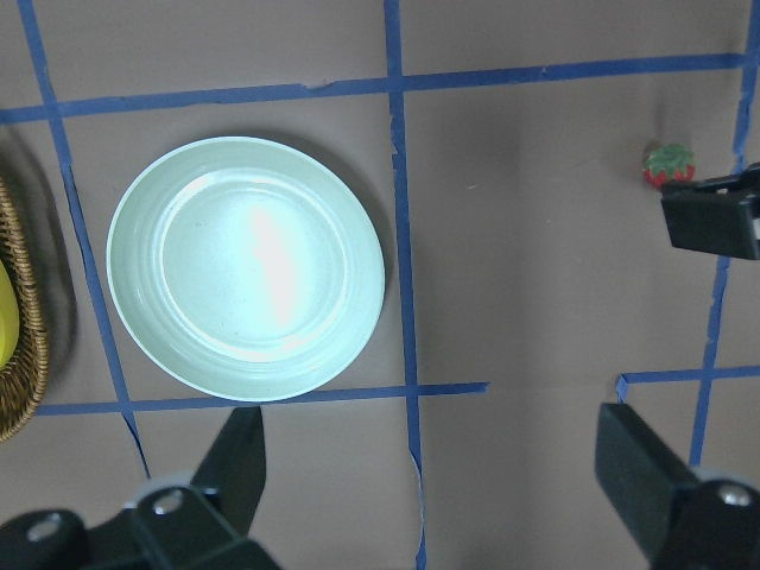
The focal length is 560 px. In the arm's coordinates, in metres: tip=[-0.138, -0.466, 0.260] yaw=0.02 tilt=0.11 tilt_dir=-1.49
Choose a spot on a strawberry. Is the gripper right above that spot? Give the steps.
Strawberry: pixel (671, 160)
Spot straight below the gripper: (409, 227)
Error right in the image: about 0.172 m
Error up in the image: about 0.046 m
Image right, in the arm's axes = (cos(yaw), sin(yaw)) = (cos(0.02), sin(0.02)) = (1.000, 0.020)
Image up, in the arm's axes = (-sin(yaw), cos(yaw)) = (-0.020, 1.000)
Move = error right * image right + error up * image up = 0.172 * (1.000, 0.020) + 0.046 * (-0.020, 1.000) = (0.171, 0.049) m
New position = tip + move = (-0.138, -0.466) + (0.171, 0.049) = (0.033, -0.417) m
Length of the move = sqrt(0.171^2 + 0.049^2) = 0.178 m
Lined up (within 0.02 m)? 0.178 >= 0.02, so no
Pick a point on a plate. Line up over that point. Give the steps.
Plate: pixel (246, 273)
Spot straight below the gripper: (409, 227)
Error right in the image: about -0.122 m
Error up in the image: about -0.032 m
Image right, in the arm's axes = (cos(yaw), sin(yaw)) = (cos(0.02), sin(0.02)) = (1.000, 0.020)
Image up, in the arm's axes = (-sin(yaw), cos(yaw)) = (-0.020, 1.000)
Move = error right * image right + error up * image up = -0.122 * (1.000, 0.020) + (-0.032) * (-0.020, 1.000) = (-0.121, -0.034) m
New position = tip + move = (-0.138, -0.466) + (-0.121, -0.034) = (-0.259, -0.500) m
Length of the move = sqrt((-0.121)^2 + (-0.034)^2) = 0.126 m
Lined up to begin with (within 0.02 m)? 0.126 >= 0.02, so no
